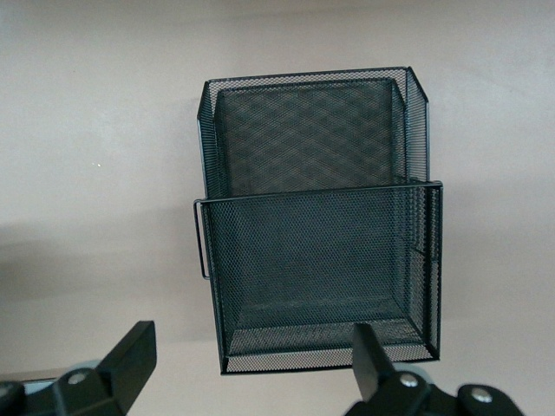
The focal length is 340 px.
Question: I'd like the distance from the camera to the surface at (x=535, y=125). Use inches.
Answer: Roughly 18.6 inches

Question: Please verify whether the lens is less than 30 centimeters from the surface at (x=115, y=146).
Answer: No

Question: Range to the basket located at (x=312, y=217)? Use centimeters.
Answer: Roughly 49.4 centimeters

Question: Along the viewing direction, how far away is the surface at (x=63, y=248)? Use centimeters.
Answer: Roughly 50.7 centimeters

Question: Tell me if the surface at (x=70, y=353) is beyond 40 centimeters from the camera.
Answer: Yes

